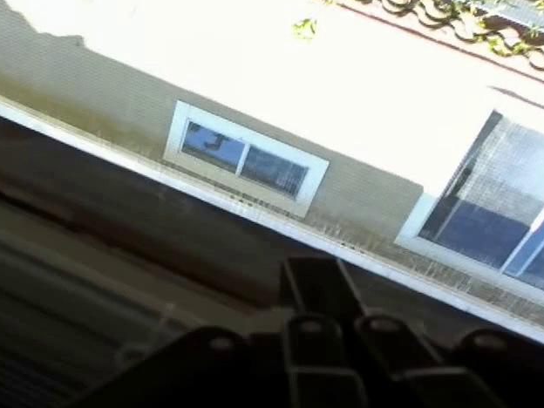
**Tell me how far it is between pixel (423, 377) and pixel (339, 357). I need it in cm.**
1.7 cm

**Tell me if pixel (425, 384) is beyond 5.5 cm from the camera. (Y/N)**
Y

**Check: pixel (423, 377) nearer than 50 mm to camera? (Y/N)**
N

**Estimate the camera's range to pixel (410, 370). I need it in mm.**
109 mm

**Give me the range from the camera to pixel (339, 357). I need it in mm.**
118 mm

